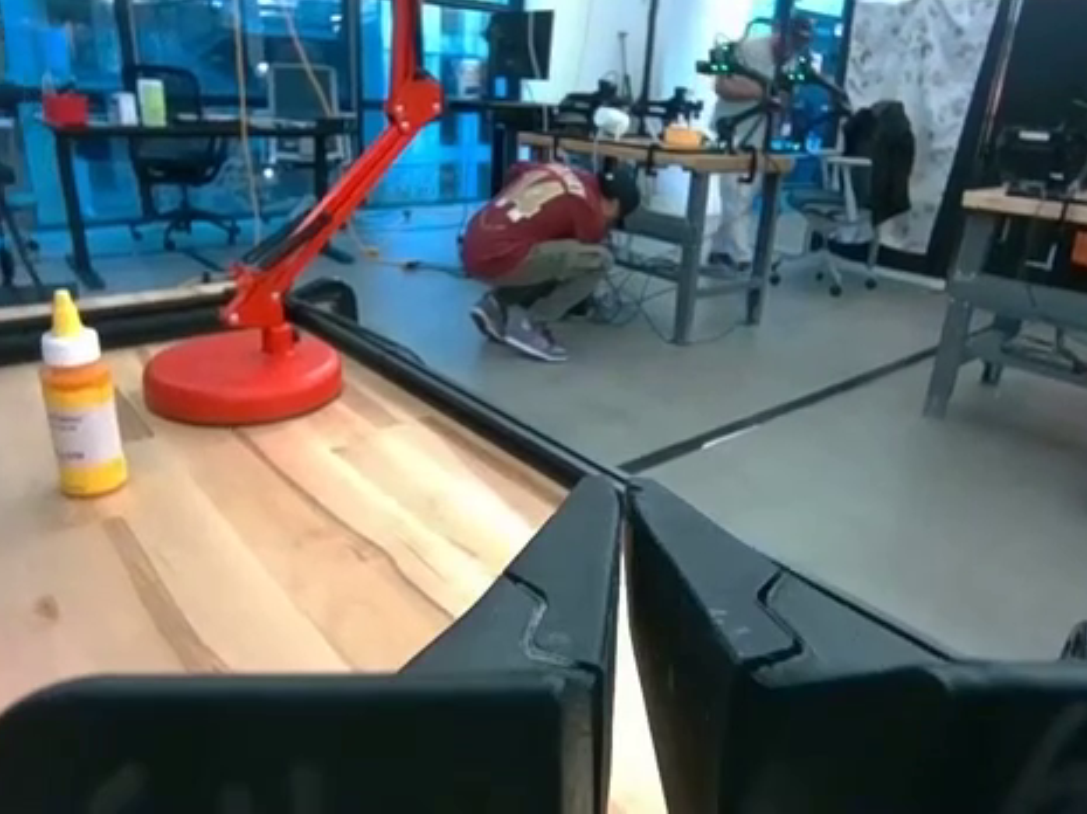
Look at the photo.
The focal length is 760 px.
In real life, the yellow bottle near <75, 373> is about 12.0 cm long.
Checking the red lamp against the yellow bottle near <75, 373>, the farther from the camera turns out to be the red lamp.
